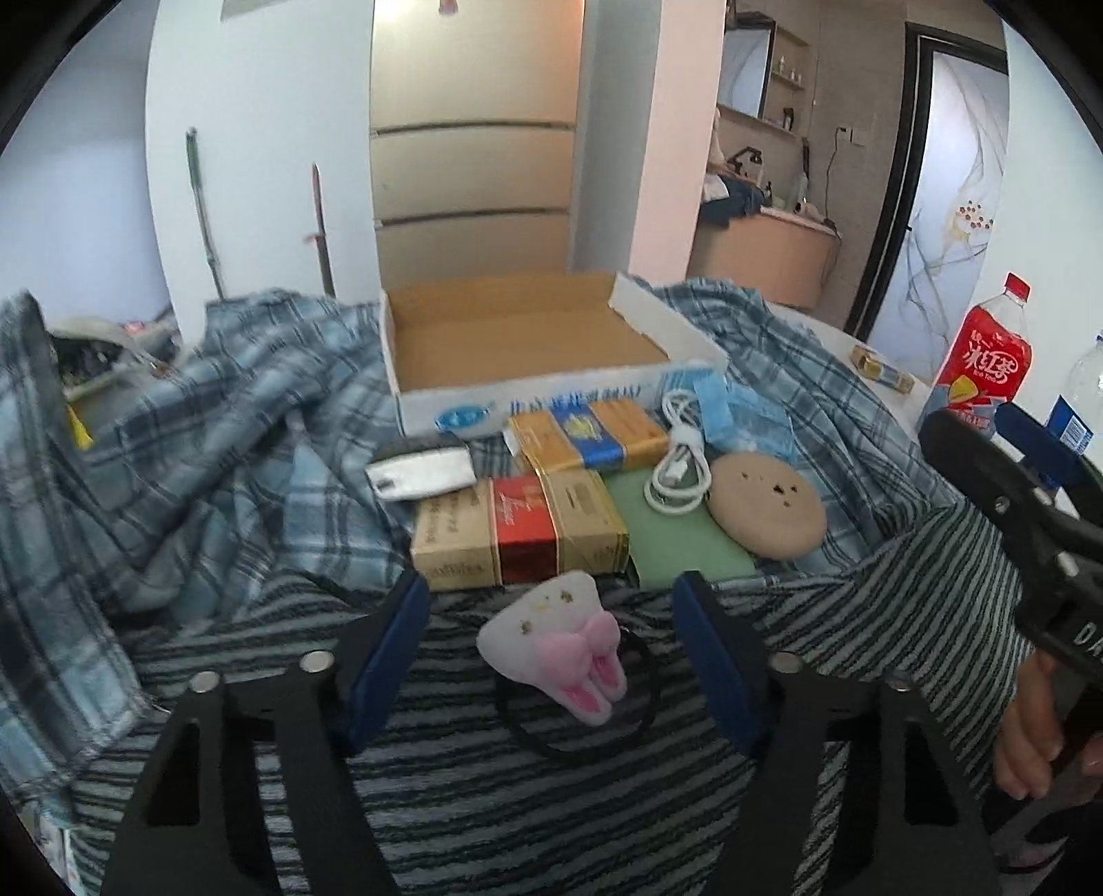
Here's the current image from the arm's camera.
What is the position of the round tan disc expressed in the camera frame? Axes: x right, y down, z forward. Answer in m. (0.120, 0.024, 0.213)
